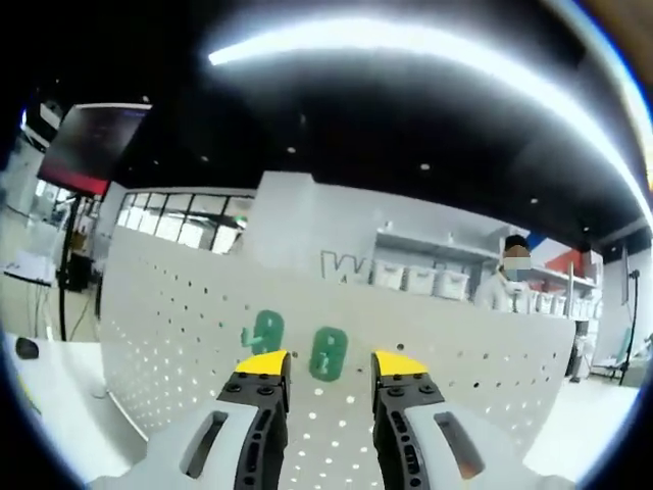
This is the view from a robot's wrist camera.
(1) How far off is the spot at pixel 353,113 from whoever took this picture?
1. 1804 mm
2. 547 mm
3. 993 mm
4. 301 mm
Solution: 1
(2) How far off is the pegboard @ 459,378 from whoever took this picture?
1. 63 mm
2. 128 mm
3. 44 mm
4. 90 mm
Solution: 2
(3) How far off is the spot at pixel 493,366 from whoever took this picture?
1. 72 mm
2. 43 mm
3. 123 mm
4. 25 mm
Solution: 3
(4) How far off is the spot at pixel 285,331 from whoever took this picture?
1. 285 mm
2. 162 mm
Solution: 2
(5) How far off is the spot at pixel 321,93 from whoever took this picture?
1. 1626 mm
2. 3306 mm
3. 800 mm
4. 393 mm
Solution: 1
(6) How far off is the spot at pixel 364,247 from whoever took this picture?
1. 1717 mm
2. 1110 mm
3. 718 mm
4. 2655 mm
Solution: 4
